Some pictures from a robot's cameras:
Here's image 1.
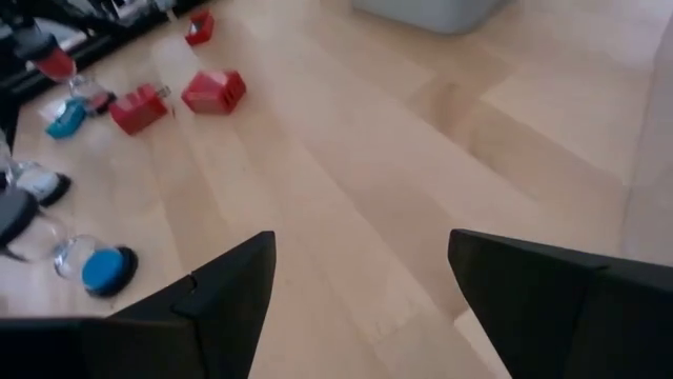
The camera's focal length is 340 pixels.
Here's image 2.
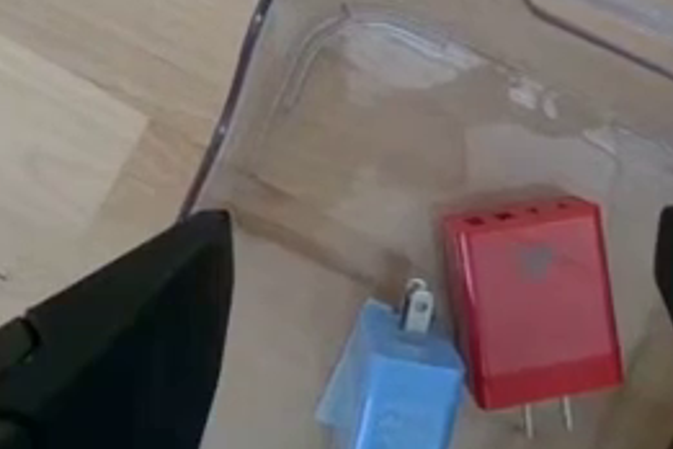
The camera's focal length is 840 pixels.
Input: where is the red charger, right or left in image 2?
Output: right
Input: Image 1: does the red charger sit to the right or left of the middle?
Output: left
